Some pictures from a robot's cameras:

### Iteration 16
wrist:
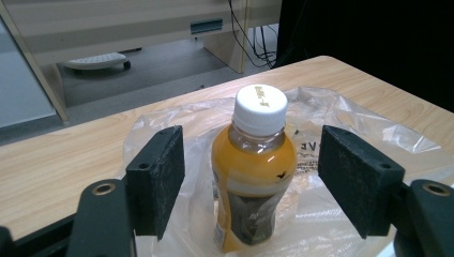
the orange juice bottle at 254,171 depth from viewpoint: 0.138 m.
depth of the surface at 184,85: 1.591 m.
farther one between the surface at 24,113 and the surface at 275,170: The surface at 24,113.
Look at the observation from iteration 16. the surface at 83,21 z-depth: 1.072 m.
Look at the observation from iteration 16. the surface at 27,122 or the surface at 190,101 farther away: The surface at 27,122.

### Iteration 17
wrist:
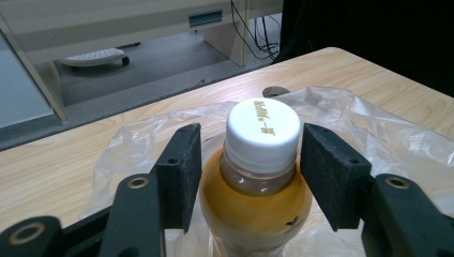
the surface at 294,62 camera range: 0.482 m.
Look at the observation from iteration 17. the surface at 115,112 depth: 1.300 m.
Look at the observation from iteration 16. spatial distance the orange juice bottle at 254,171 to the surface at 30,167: 0.310 m.
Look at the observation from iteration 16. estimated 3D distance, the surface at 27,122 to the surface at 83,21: 0.602 m.
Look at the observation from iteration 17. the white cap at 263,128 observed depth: 0.075 m.
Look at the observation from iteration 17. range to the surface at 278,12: 1.569 m.
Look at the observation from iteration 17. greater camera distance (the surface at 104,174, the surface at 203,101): The surface at 203,101.
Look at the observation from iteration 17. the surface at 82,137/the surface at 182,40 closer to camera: The surface at 82,137.
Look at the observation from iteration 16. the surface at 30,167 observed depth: 0.294 m.
